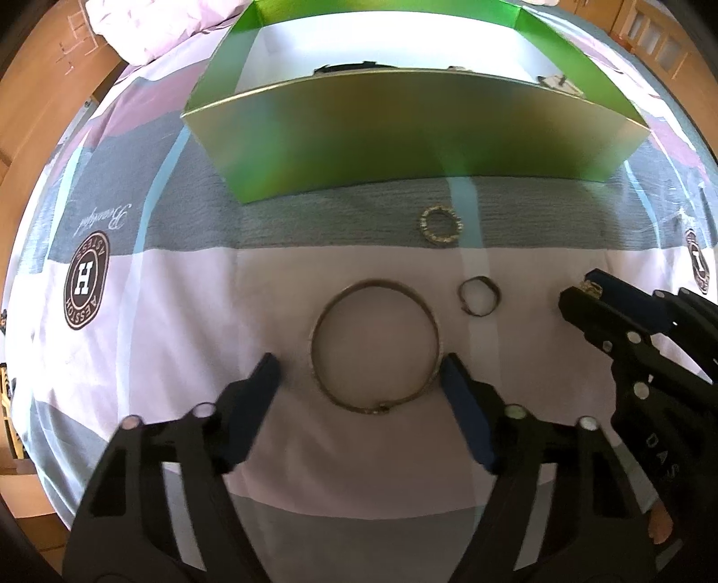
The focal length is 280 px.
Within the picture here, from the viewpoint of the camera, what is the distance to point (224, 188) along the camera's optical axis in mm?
144

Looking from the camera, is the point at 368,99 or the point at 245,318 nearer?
the point at 368,99

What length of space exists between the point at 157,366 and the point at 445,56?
1.090ft

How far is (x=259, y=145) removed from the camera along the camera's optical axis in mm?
101

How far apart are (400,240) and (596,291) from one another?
4.43 inches

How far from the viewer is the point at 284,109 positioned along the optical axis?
0.09 meters

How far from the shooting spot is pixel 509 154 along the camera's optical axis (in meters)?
0.12

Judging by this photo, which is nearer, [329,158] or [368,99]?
[368,99]

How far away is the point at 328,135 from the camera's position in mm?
104

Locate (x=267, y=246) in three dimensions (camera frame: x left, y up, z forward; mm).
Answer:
(46, 19, 133)

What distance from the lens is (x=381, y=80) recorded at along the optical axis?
79 mm

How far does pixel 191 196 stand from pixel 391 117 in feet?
0.42

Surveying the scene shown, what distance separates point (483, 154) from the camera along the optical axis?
4.81 inches

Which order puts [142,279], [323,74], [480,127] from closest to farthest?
[323,74] < [480,127] < [142,279]

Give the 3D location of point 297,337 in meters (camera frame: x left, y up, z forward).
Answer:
(0.027, -0.023, 0.120)

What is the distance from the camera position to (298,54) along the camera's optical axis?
7.50 inches
